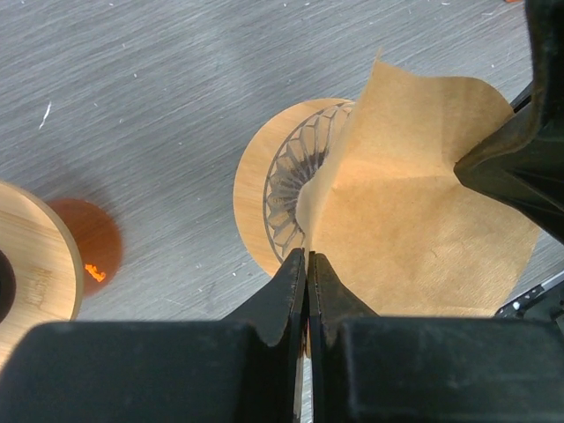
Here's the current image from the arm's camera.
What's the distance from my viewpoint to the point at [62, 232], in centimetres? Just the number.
21.8
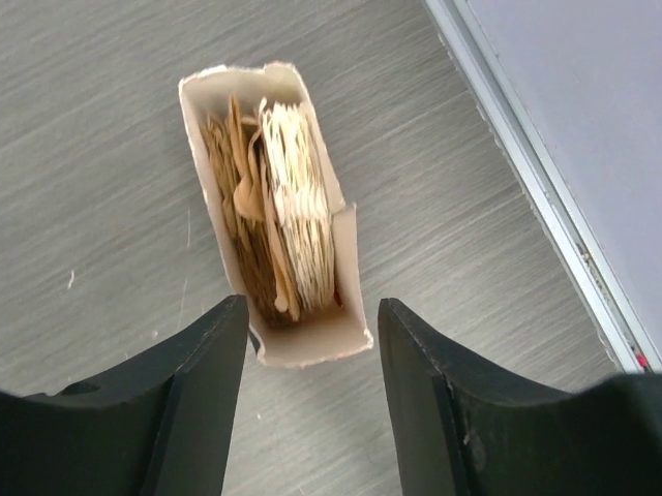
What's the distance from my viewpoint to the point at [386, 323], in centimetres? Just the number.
13.3
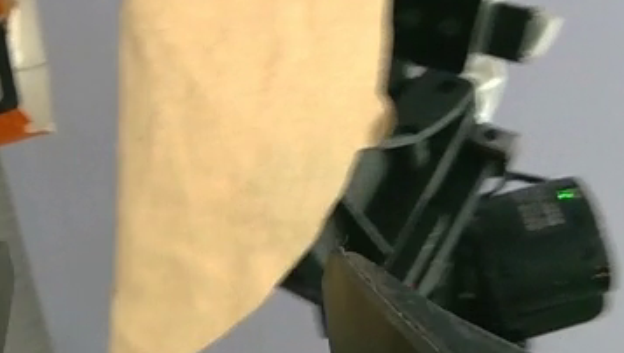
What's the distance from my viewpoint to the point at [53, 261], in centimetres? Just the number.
83.6
